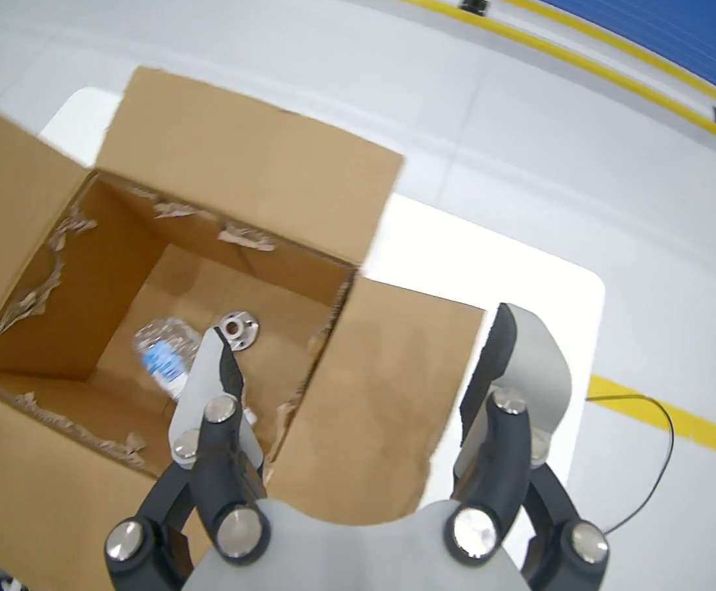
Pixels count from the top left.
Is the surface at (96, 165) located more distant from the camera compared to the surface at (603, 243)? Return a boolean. False
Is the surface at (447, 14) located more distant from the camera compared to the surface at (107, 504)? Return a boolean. True
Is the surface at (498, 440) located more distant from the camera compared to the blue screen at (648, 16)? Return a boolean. False
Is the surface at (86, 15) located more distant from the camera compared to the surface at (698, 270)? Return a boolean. True
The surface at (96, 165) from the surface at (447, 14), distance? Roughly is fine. Roughly 2.0 meters.
